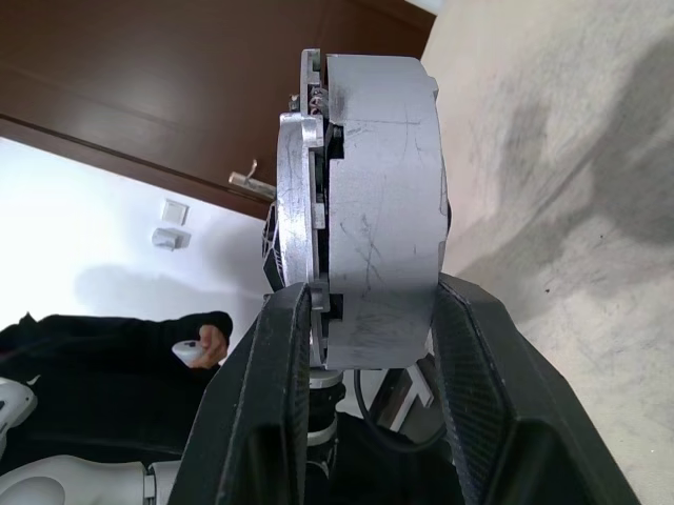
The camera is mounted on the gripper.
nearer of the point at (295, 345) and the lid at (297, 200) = point at (295, 345)
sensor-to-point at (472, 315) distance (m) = 0.075
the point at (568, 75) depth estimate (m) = 0.290
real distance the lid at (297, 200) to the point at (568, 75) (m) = 0.283
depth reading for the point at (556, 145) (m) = 0.281
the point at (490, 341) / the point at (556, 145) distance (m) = 0.261
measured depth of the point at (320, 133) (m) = 0.097
